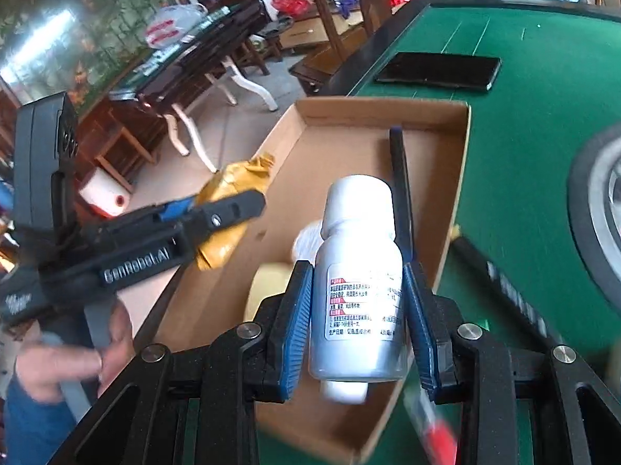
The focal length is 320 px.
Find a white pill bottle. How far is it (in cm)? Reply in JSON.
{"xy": [358, 281], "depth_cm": 10.1}
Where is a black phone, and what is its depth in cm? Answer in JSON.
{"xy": [439, 72], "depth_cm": 36.9}
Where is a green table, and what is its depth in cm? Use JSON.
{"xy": [570, 72], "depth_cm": 30.6}
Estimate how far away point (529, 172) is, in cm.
25.0
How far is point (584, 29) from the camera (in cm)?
35.5
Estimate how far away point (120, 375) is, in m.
0.052
